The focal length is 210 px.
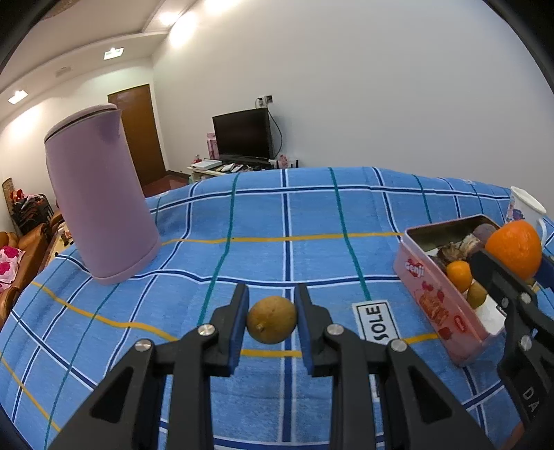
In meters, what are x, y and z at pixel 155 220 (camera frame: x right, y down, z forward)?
(-0.211, -0.030, 0.346)

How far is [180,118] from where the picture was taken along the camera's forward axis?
272.6cm

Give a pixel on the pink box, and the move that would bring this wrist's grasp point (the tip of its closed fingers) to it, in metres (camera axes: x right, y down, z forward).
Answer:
[438,312], offset (0.150, 0.033, 0.005)

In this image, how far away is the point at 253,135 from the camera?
1.676 meters

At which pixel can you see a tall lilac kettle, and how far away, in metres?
(99,194), 0.188 metres

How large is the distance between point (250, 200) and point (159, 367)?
0.891 feet

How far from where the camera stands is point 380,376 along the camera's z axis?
6.1cm

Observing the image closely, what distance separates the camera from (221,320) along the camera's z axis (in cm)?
8.4

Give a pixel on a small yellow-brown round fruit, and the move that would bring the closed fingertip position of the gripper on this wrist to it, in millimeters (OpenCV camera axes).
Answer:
(272, 324), offset (1, 8, -34)

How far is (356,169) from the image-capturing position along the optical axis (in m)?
0.320

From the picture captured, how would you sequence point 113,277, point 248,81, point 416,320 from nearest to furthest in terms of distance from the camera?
point 416,320 < point 113,277 < point 248,81

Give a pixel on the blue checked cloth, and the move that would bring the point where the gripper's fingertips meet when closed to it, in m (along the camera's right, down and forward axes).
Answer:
[277, 215], offset (0.010, -0.065, 0.169)

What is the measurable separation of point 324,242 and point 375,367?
21.2cm

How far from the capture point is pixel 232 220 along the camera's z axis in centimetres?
30.3

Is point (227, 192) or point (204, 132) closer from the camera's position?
point (227, 192)

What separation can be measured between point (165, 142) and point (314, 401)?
4.547 metres

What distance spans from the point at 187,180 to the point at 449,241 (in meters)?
3.742

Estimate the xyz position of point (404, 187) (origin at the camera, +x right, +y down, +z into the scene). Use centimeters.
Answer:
(21.9, -8.0, 29.0)

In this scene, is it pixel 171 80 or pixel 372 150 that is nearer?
pixel 372 150

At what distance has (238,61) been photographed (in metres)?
1.512

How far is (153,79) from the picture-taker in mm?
2903
